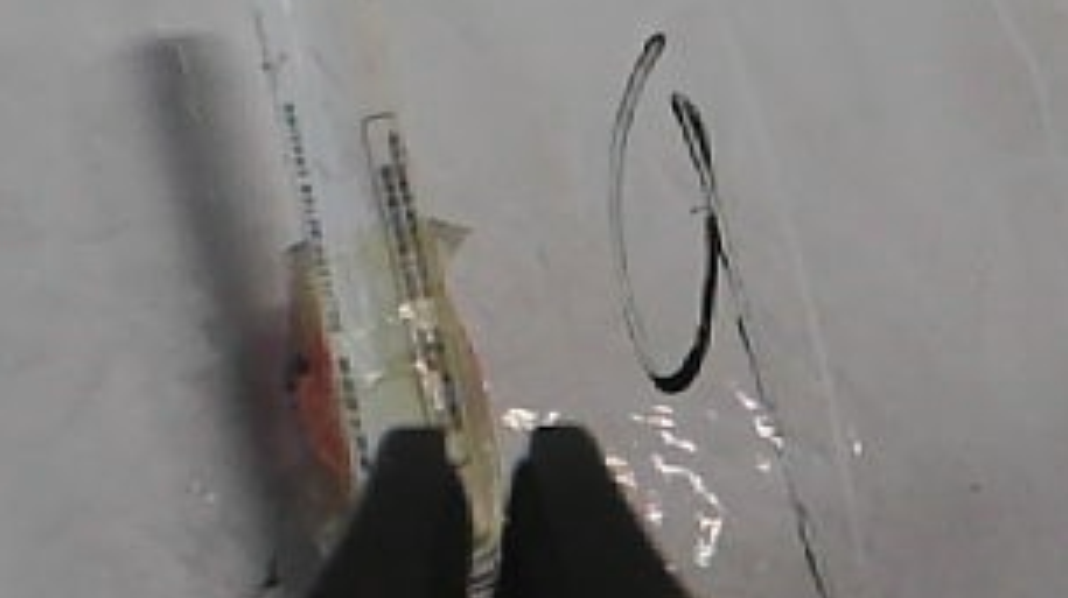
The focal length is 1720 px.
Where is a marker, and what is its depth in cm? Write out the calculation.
Pixel: (379, 323)
Opposite edges: (307, 280), (443, 246)
Apparent span = √((443 - 307)² + (280 - 246)²) = 140 px
True span ≈ 1.8 cm
Distance from the camera = focal length × true span / apparent span = 1720 × 1.8 / 140 = 22.1 cm
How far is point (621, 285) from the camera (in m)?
0.276
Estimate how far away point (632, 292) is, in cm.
27.8
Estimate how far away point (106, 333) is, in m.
0.214
